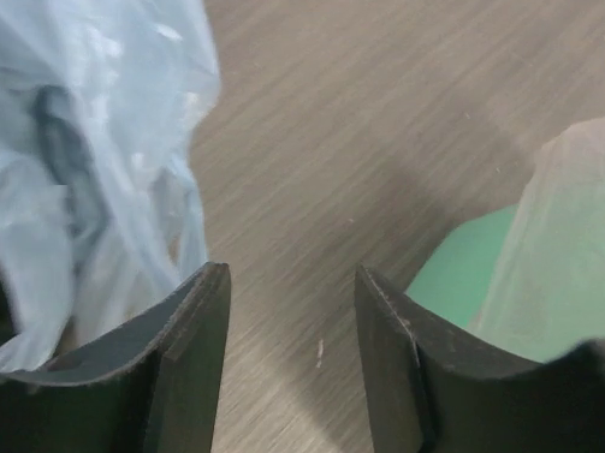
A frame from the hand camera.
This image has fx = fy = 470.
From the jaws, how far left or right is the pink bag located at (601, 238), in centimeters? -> right by 12.4 cm
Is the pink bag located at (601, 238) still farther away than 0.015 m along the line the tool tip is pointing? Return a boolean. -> true
